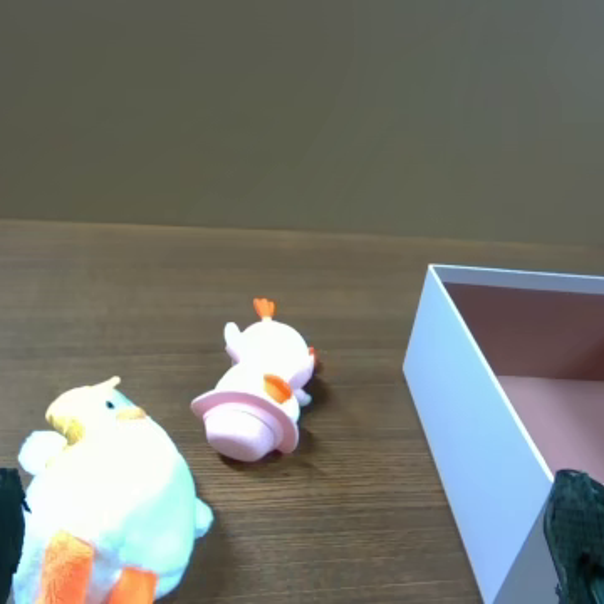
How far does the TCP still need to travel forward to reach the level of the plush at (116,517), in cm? 8.1 cm
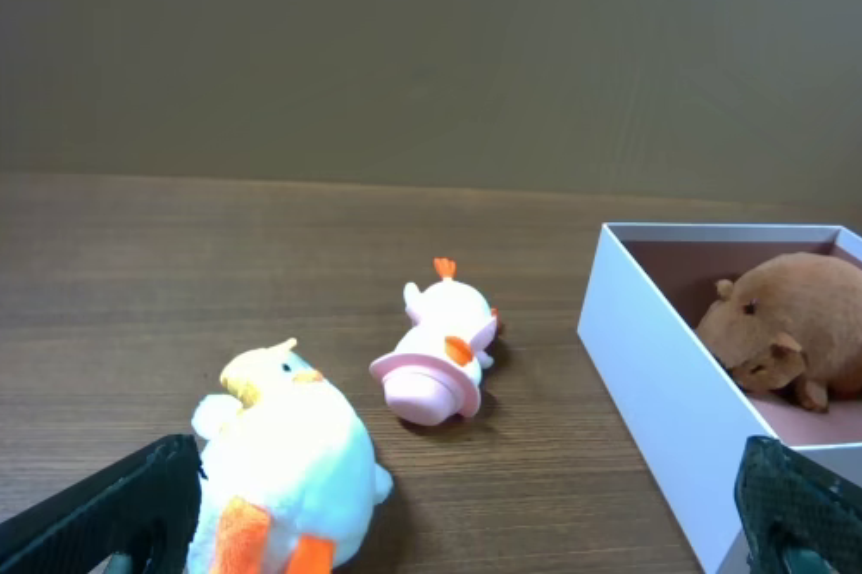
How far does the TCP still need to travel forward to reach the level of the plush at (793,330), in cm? 21.1 cm
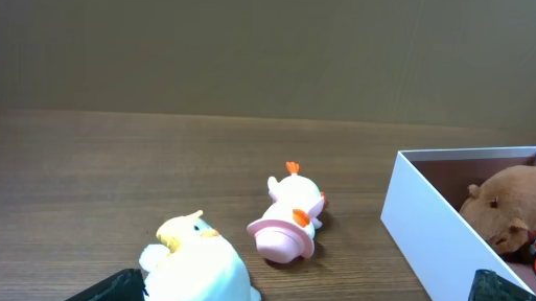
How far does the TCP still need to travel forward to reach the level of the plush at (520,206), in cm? 19.9 cm
